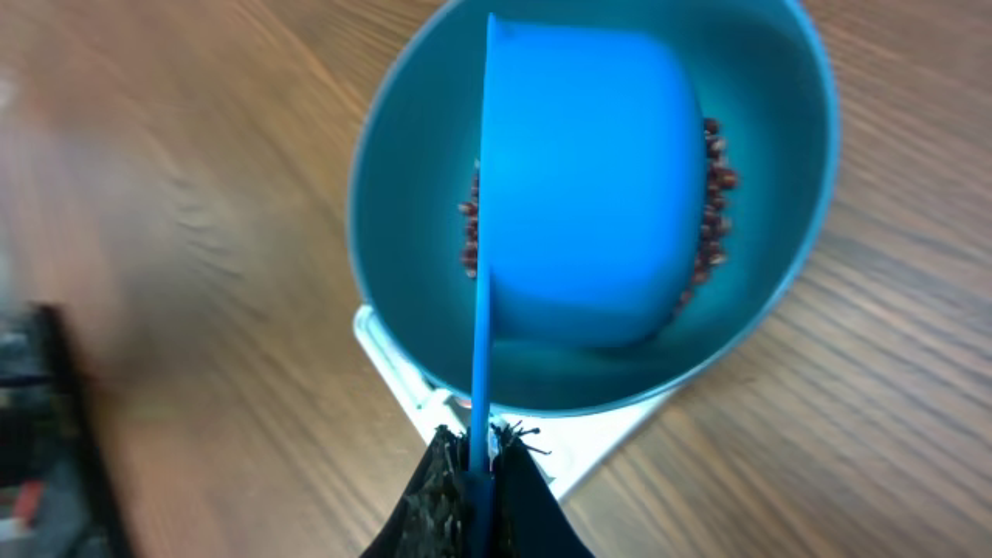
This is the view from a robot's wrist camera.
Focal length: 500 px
How far ahead of the fingertips, in the direction they point, is the bowl @ (746, 45) in centimetres?
11.2 cm
left shift needed to align gripper with the bowl @ (746, 45)? (yes/no)
no
In the gripper frame, how far must I translate up or down so I'm aligned with the bowl @ (746, 45) in centimetres?
up 7.2 cm
